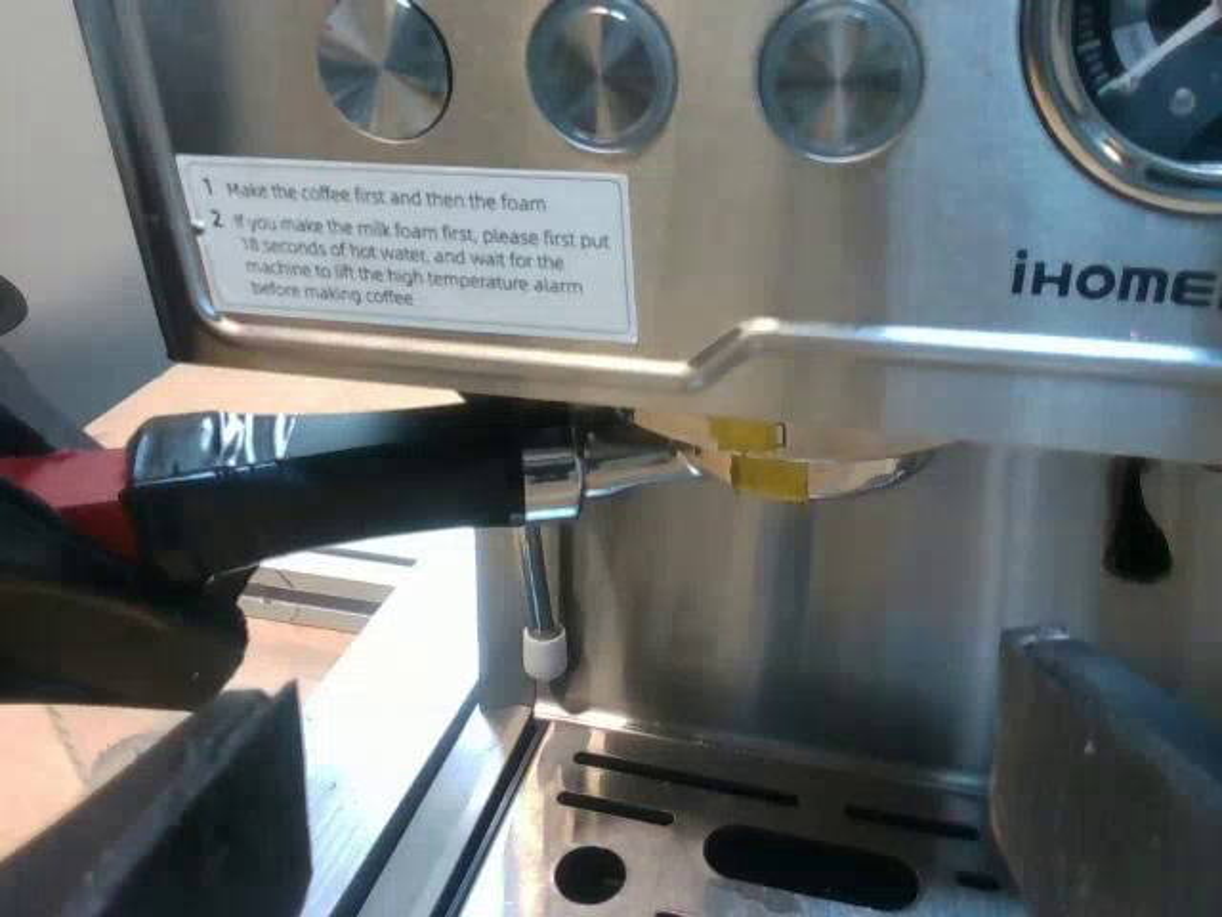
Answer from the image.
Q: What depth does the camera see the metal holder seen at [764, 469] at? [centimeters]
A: 21.2 cm
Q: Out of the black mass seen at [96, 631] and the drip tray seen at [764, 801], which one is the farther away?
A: the drip tray
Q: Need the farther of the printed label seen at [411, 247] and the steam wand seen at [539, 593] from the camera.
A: the steam wand
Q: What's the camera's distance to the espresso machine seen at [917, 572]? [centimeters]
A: 30.6 cm
